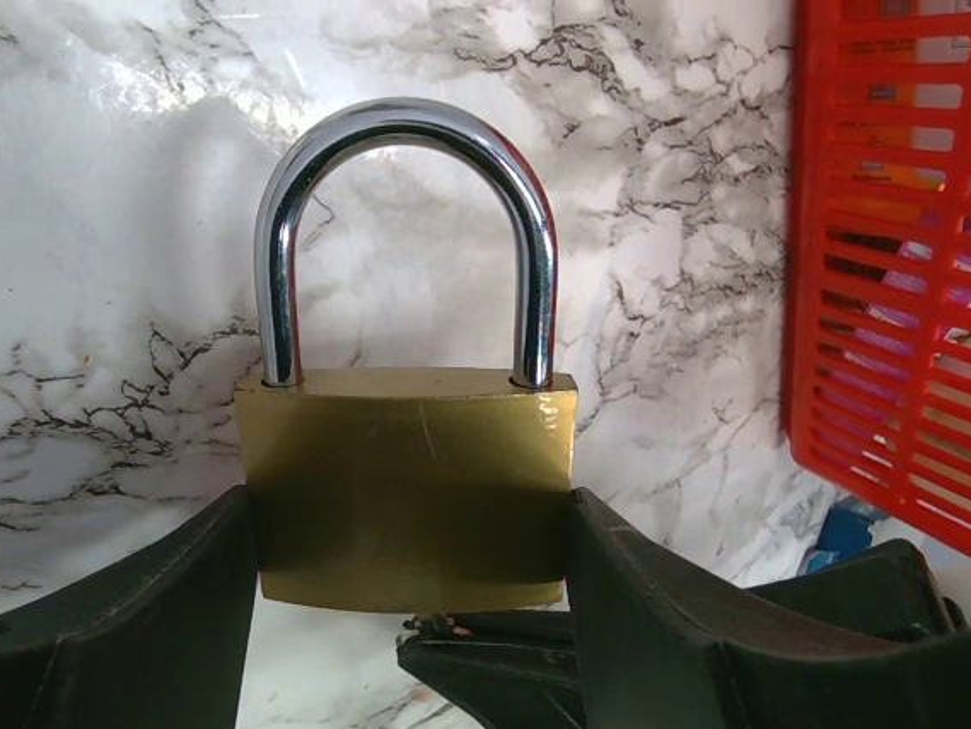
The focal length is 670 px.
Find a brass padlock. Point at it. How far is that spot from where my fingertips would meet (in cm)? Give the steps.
Where the fingertips would meet: pixel (414, 502), depth: about 14.9 cm
Brass padlock: pixel (410, 490), depth: about 13.1 cm
Ahead = object depth - fingertip depth = 13.1 - 14.9 = -1.8 cm
Right of the fingertips: about 0.0 cm
Down from the fingertips: about -0.4 cm
Distance = sqrt(ahead^2 + right^2 + down^2) = sqrt((-1.8)^2 + 0.0^2 + (-0.4)^2) = 1.8 cm
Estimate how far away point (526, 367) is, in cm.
12.8
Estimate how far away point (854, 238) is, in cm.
27.6
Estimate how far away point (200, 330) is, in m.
0.143
